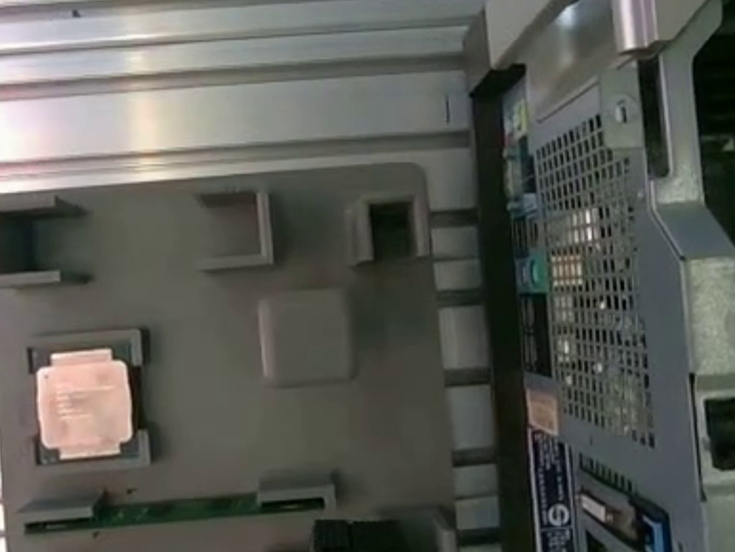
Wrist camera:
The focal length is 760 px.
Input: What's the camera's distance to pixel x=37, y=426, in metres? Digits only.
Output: 0.352
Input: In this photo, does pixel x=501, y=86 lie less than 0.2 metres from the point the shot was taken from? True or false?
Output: false
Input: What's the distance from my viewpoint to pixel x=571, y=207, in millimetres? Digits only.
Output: 297
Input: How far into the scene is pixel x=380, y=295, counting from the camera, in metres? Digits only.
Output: 0.374
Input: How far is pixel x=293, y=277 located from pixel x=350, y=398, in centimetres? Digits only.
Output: 6.5
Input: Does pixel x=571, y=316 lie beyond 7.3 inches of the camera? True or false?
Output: true
